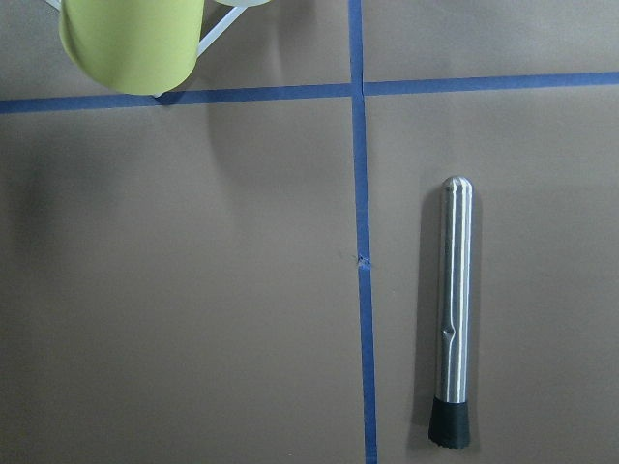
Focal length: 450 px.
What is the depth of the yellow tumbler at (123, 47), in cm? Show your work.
True size ~ 6.9 cm
Edges: (64, 47), (197, 47)
Size in the image = 197 - 64 = 133 px
Depth = focal length * true size / size in the image = 450 * 6.9 / 133 = 23.3 cm
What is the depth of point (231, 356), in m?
0.363
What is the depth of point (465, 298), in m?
0.349
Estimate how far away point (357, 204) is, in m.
0.353
